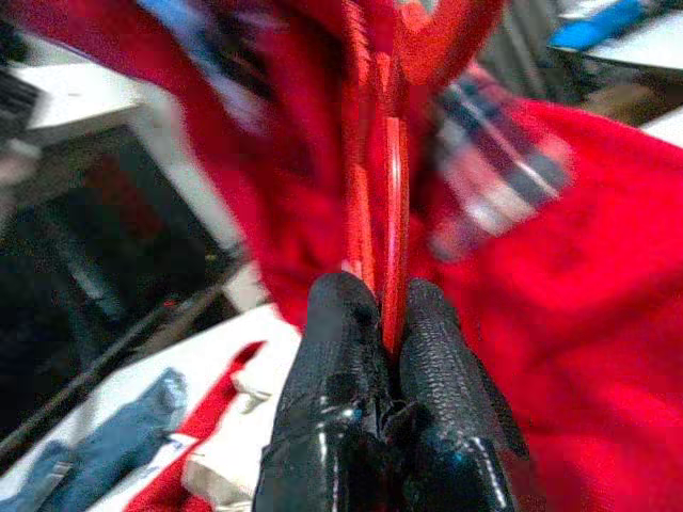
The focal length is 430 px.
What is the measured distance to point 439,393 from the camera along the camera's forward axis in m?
0.062

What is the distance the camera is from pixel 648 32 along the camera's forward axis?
3.040ft

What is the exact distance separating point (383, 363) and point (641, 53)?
104.8 centimetres

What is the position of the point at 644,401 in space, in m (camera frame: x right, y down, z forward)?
(0.104, 0.051, 0.147)

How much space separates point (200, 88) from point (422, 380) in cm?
16.4

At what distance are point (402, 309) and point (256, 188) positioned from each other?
0.457ft

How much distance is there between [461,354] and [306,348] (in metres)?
0.024

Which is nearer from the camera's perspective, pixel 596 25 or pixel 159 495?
pixel 159 495

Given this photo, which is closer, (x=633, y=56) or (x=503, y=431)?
(x=503, y=431)

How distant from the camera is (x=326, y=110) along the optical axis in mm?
175

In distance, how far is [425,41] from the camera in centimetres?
6.6

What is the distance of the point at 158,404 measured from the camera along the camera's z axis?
0.645 metres

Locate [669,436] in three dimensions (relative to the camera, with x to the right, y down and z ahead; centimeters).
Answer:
(10.7, 6.0, 13.9)

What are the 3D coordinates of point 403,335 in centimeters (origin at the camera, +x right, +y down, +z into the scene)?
(1.1, 1.4, 7.3)

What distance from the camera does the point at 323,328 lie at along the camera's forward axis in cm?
6.9

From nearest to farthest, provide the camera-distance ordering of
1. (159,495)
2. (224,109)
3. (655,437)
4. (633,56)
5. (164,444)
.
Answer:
1. (655,437)
2. (224,109)
3. (159,495)
4. (164,444)
5. (633,56)

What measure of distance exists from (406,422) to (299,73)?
0.147 metres

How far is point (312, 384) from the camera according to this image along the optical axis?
0.061 meters

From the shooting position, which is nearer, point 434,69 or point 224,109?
point 434,69

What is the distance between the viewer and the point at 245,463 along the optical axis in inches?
10.69

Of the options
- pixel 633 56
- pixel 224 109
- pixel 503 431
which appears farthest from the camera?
pixel 633 56

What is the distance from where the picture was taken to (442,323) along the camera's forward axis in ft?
0.239
